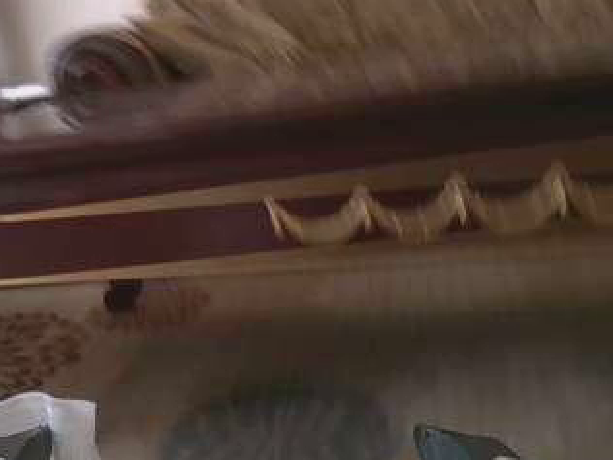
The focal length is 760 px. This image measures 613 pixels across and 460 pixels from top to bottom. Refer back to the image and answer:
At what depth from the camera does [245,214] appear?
959 millimetres

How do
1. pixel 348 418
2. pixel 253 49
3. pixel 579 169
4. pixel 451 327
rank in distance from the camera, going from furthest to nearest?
pixel 253 49 → pixel 451 327 → pixel 348 418 → pixel 579 169

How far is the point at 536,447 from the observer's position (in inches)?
41.62

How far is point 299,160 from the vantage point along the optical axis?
3.044 ft

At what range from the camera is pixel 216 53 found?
2.239 meters

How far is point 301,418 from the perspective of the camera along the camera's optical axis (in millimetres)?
1214

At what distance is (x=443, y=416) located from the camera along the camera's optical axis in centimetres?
117.8

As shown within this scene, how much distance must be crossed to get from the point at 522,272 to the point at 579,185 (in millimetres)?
860

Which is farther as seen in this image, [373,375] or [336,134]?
[373,375]

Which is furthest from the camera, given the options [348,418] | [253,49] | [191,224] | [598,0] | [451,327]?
[598,0]

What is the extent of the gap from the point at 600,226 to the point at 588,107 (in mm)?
139

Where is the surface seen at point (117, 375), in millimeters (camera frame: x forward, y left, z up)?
(1448, 371, -286)

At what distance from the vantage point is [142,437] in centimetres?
120.6

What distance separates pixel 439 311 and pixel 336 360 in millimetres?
278

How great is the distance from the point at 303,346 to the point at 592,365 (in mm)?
507

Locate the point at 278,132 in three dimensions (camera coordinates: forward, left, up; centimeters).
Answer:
(91.1, 3.5, 11.4)

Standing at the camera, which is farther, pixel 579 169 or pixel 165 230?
pixel 165 230

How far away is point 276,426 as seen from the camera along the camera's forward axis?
1.200 metres

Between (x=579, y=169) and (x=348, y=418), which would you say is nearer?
(x=579, y=169)

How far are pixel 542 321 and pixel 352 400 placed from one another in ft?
1.436

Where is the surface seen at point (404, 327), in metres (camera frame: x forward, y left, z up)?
(1.522, -0.187, -0.191)

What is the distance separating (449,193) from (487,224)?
59 mm

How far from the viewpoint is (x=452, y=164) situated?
91.2 centimetres
